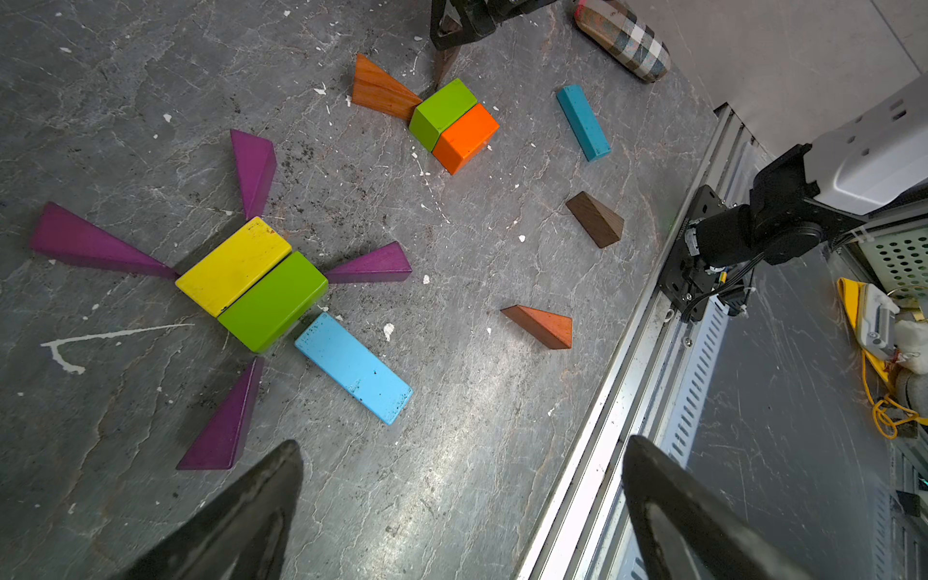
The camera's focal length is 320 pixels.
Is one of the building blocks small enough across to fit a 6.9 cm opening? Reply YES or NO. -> YES
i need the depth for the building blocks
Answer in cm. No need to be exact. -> about 20 cm
